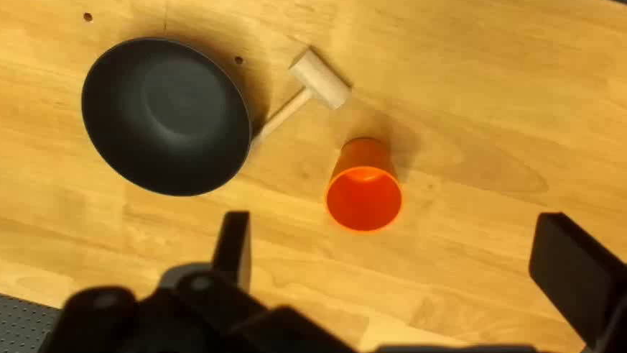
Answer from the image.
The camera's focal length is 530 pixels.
[request] how far is the surface at (490, 58) from the surface at (98, 226) in real life
(Unit: centimeters)
[reply] Approximately 51.5 centimeters
[request] Range to the surface at (490, 58) (centimeters)?
[reply] Approximately 51.7 centimeters
[request] Is the surface at (609, 108) located more distant from the camera compared to the surface at (3, 259)?
[reply] No
[request] Would the surface at (88, 161) be more than 83 centimeters from the camera in this shot?
[reply] No
